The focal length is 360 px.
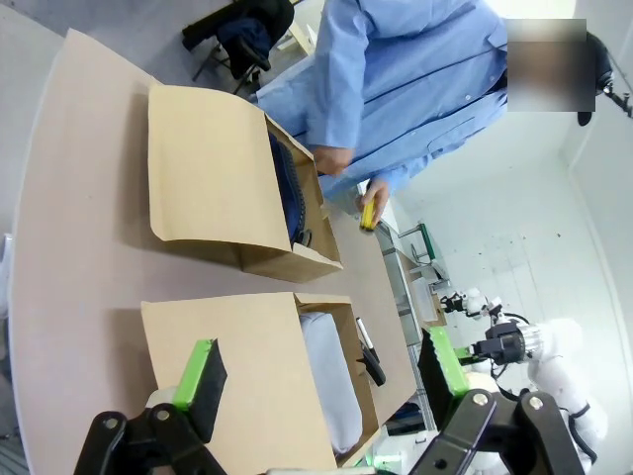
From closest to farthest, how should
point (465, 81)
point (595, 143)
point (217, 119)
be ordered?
point (217, 119) < point (465, 81) < point (595, 143)

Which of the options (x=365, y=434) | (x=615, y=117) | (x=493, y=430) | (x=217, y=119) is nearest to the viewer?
(x=493, y=430)

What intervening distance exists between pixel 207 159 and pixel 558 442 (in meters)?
0.42

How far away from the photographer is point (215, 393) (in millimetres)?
122

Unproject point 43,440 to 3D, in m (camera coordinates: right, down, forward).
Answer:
(-0.203, 0.147, 0.180)

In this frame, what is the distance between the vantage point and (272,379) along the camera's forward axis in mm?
353

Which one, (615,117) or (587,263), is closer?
(615,117)

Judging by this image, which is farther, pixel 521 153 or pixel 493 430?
pixel 521 153

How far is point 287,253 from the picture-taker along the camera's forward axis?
0.48 meters

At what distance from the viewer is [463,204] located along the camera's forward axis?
3447mm

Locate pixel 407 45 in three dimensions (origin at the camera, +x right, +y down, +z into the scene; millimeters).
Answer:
(196, -423, 671)

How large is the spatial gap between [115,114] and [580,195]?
12.812 feet

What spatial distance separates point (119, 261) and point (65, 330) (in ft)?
0.31

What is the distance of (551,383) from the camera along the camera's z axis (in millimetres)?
631

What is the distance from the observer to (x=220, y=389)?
12.9 cm

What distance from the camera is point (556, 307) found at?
108.91 inches

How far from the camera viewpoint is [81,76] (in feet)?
1.04

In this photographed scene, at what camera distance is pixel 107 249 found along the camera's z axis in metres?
0.31

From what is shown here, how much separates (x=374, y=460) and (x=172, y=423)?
1048 millimetres

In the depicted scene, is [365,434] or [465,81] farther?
[465,81]

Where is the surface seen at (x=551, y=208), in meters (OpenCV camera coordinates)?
(2.347, -0.344, 3.040)

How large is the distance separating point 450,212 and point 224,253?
338.0 cm

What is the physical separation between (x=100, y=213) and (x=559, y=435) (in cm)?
37.6
